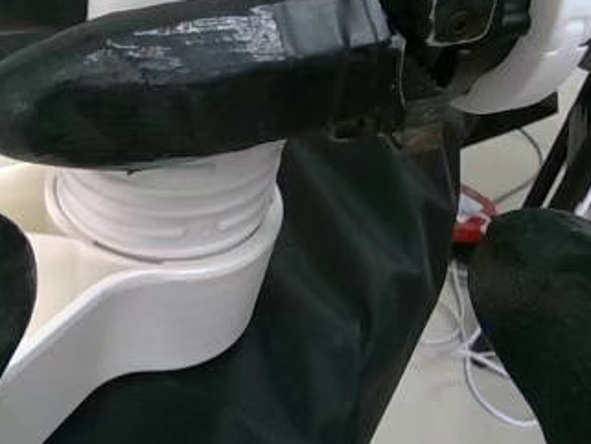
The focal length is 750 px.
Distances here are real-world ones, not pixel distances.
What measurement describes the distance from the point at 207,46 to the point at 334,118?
0.087ft

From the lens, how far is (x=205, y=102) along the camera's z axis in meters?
0.110

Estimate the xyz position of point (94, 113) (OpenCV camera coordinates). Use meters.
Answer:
(-0.029, -0.016, 0.107)

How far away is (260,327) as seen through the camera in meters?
0.220

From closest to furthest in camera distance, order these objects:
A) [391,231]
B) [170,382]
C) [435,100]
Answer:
[435,100], [170,382], [391,231]

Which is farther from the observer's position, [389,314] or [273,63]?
[389,314]

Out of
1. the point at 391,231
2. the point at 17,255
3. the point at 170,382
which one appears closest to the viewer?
the point at 17,255

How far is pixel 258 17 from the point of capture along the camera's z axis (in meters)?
0.113

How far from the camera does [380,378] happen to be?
235 millimetres

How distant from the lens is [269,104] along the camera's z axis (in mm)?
116

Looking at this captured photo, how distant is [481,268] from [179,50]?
0.168ft

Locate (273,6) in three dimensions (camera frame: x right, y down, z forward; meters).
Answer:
(-0.003, -0.033, 0.114)

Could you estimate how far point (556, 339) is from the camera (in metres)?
0.087

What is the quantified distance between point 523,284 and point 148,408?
12.1cm

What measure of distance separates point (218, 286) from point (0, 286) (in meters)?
0.093

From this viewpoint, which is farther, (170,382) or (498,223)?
(170,382)

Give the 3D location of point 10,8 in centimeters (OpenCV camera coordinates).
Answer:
(-6.3, -4.7, 15.7)

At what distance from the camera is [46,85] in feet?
0.342

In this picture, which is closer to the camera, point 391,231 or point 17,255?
point 17,255

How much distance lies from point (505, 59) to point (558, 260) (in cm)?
7.3

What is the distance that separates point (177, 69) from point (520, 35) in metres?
0.070

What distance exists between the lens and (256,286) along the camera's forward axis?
7.62 inches

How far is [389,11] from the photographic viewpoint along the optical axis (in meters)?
0.125
